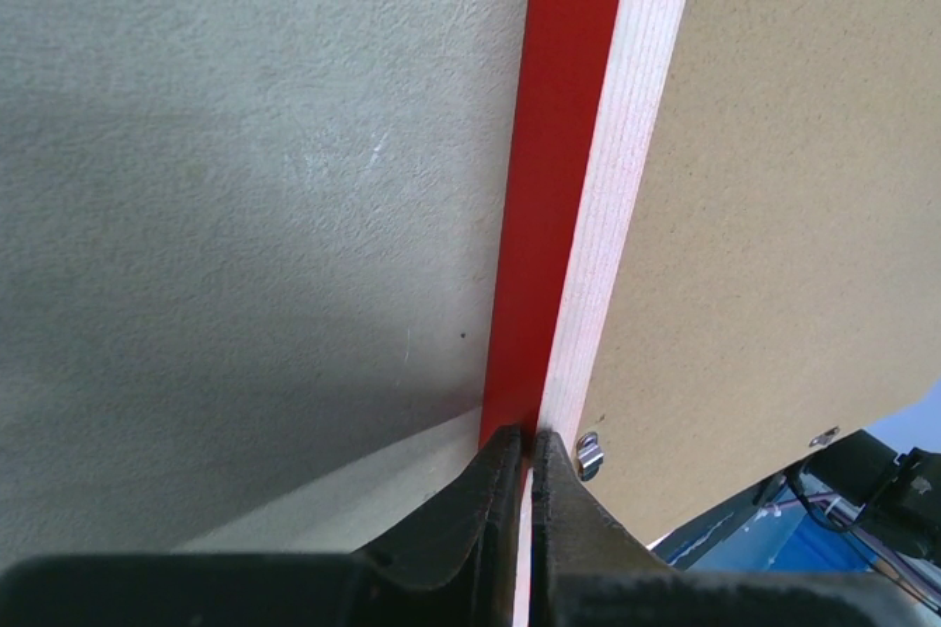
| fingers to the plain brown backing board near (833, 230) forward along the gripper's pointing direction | 83 millimeters |
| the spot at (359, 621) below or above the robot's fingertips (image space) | below |
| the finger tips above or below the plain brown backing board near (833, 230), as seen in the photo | below |
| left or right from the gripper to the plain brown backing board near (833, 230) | right |
